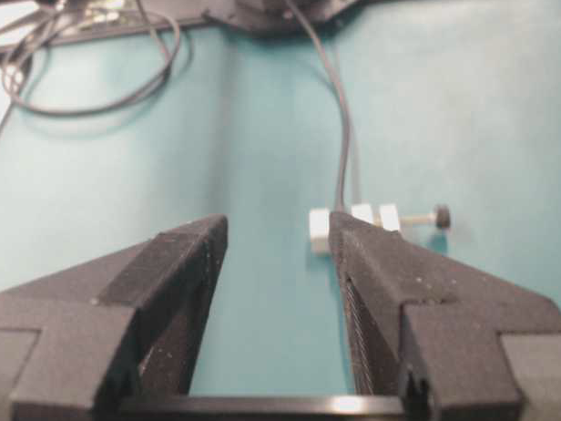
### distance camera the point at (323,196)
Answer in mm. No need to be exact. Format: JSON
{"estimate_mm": 481}

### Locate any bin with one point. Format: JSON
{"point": null}

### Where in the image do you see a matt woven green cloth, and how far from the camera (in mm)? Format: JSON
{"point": null, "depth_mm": null}

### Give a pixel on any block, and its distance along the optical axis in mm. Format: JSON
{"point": [318, 230], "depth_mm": 430}

